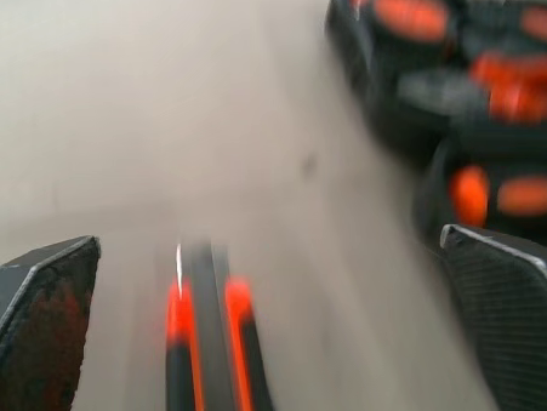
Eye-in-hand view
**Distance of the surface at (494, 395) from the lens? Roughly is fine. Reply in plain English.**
From the lens, the surface at (494, 395) is about 3 inches away.

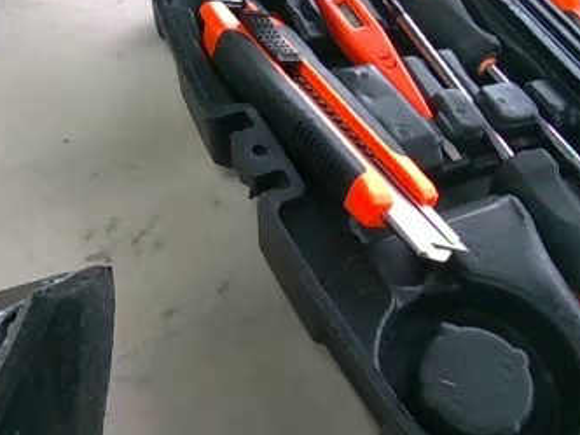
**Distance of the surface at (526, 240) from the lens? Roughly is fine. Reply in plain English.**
From the lens, the surface at (526, 240) is about 9 inches away.

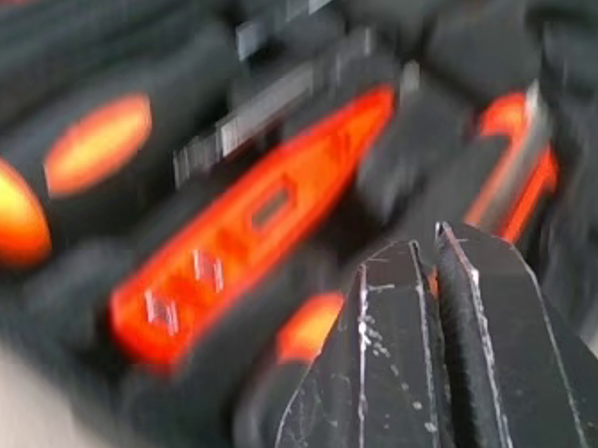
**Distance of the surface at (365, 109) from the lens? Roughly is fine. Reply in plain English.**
From the lens, the surface at (365, 109) is about 8 inches away.

